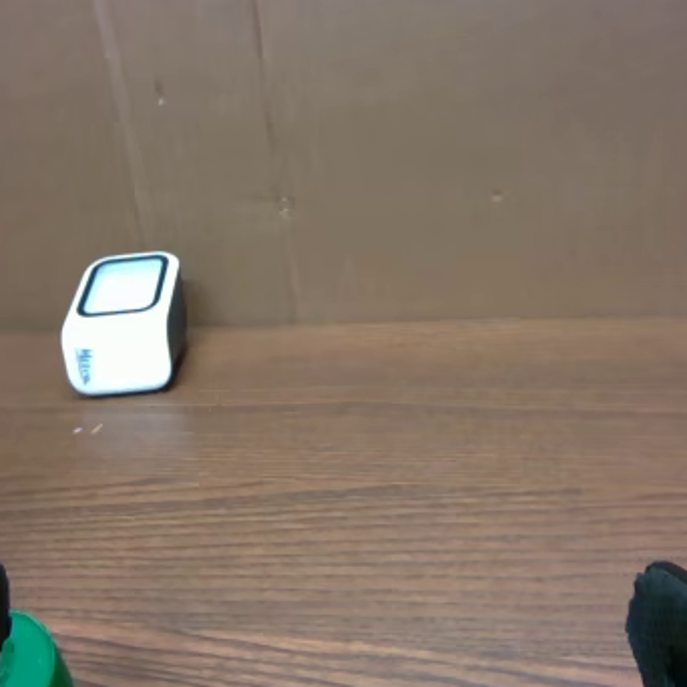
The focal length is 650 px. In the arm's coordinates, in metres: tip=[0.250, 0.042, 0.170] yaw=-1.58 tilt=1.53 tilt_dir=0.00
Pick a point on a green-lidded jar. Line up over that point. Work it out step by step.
Green-lidded jar: pixel (35, 683)
Spot straight below the gripper: below the picture
Offset right in the picture ≈ -0.102 m
Offset up in the picture ≈ 0.064 m
Picture right, in the arm's axes = (cos(yaw), sin(yaw)) = (cos(-1.58), sin(-1.58)) = (-0.009, -1.000)
Picture up, in the arm's axes = (-sin(yaw), cos(yaw)) = (1.000, -0.009)
Move = offset right · picture right + offset up · picture up = -0.102 · (-0.009, -1.000) + 0.064 · (1.000, -0.009) = (0.065, 0.101) m
Target = tip + move = (0.250, 0.042) + (0.065, 0.101) = (0.315, 0.143) m
Length of the move = √(0.065² + 0.101²) = 0.120 m
Lined up before the move (within 0.02 m)? 0.120 ≥ 0.02, so no
